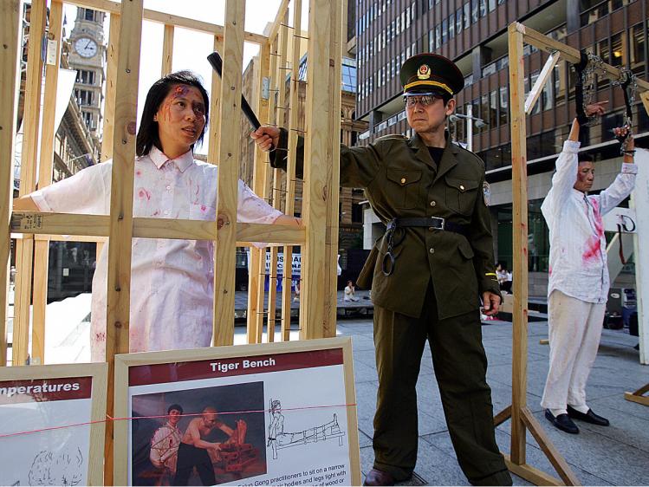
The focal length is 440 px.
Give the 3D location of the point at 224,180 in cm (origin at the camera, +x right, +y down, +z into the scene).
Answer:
(-34, -22, 152)

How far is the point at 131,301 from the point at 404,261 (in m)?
1.36

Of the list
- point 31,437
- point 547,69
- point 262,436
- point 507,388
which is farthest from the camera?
point 507,388

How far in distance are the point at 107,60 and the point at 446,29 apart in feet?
105

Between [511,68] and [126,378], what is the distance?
2.79m

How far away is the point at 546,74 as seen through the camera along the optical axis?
117 inches

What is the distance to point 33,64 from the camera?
2506 millimetres

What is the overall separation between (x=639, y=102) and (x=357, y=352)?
19.0 meters

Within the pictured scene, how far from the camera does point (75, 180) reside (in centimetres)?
160

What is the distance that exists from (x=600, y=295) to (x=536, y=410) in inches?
42.1

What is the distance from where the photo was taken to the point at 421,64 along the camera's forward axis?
2.54m

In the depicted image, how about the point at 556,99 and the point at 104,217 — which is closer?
the point at 104,217

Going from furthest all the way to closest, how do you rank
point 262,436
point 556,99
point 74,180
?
point 556,99 > point 74,180 > point 262,436

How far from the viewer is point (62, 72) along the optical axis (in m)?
3.05

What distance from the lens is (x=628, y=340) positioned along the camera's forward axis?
290 inches

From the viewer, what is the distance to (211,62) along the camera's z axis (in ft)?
6.11

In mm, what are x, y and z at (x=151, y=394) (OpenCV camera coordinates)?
(-490, 427, 1241)

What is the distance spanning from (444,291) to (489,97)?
27415 mm

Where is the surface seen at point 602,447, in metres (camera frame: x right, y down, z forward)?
(1.81, 1.33, 2.85)

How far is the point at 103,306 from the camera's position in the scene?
163 cm

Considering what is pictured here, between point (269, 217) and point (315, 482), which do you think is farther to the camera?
point (269, 217)

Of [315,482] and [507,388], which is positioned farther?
[507,388]

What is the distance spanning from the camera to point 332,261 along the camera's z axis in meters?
1.71
